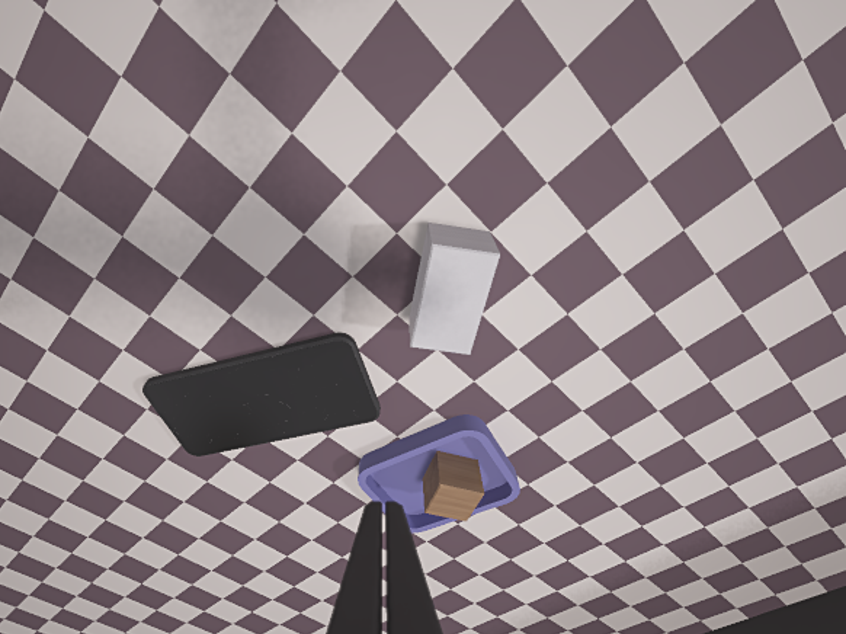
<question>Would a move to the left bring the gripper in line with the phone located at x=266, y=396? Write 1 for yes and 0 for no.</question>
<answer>1</answer>
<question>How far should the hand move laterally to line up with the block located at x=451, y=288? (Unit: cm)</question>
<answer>3.5 centimetres to the right</answer>
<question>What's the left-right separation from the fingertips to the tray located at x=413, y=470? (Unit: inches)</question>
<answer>0.9 inches to the right</answer>
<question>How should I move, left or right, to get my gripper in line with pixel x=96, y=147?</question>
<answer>Left</answer>
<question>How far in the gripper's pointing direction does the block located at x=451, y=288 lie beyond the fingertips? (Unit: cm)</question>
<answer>12.4 centimetres</answer>
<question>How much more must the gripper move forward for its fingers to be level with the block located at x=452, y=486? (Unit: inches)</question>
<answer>4.9 inches</answer>
